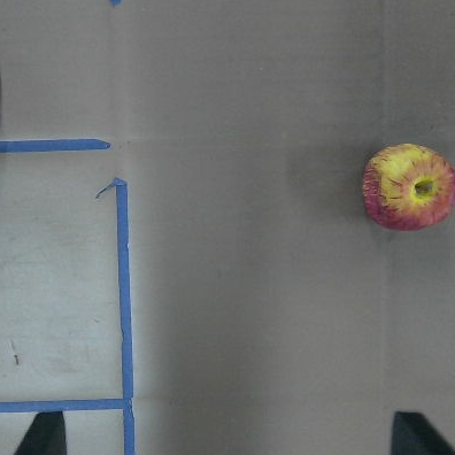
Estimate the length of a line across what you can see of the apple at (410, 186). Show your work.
True size ≈ 6.9 cm
Opposite edges: (410, 144), (410, 230)
Size in the image = 230 − 144 = 86 px
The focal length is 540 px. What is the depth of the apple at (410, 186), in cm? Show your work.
Distance = focal length × true size / size in the image = 540 × 6.9 / 86 = 43.3 cm
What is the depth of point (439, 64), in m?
0.473
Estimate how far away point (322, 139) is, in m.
0.478
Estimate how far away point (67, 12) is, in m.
0.462
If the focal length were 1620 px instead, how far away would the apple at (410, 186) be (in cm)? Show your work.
Distance = focal length × true size / size in the image = 1620 × 6.9 / 86 = 130.0 cm
